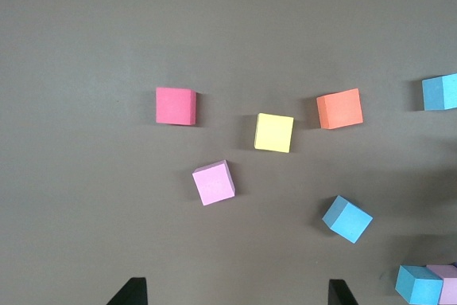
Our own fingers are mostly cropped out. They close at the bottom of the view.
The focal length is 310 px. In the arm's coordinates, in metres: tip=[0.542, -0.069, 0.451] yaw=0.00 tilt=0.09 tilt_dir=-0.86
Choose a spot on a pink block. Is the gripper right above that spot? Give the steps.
Pink block: pixel (176, 104)
Where the gripper would land: (238, 176)
Gap right in the image ≈ -0.103 m
Gap up in the image ≈ 0.136 m
Image right, in the arm's axes = (cos(yaw), sin(yaw)) = (cos(0.00), sin(0.00)) = (1.000, 0.000)
Image up, in the arm's axes = (-sin(yaw), cos(yaw)) = (0.000, 1.000)
Move = gap right × image right + gap up × image up = -0.103 × (1.000, 0.000) + 0.136 × (0.000, 1.000) = (-0.103, 0.136) m
Goal = tip + move = (0.542, -0.069) + (-0.103, 0.136) = (0.439, 0.067) m
Length of the move = √((-0.103)² + 0.136²) = 0.171 m
Lined up (within 0.02 m)? 0.171 ≥ 0.02, so no
